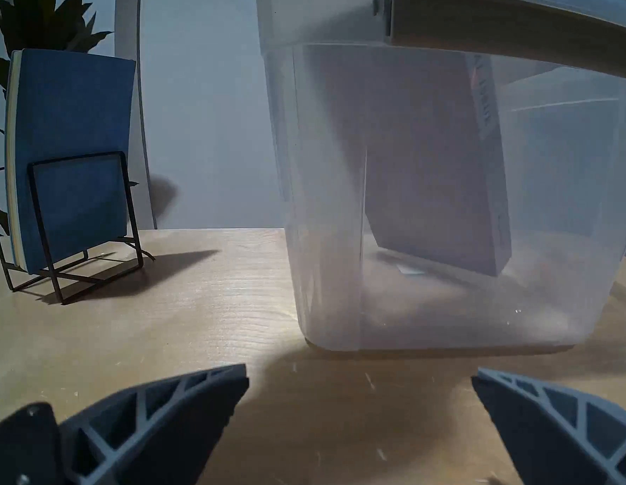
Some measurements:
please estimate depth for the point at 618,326 9.4 inches from the camera.
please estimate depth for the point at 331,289 8.3 inches from the camera.
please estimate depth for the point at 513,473 5.1 inches from the camera.
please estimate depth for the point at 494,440 5.9 inches from the camera.
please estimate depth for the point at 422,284 8.0 inches from the camera.
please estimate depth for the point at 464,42 5.1 inches from the camera.
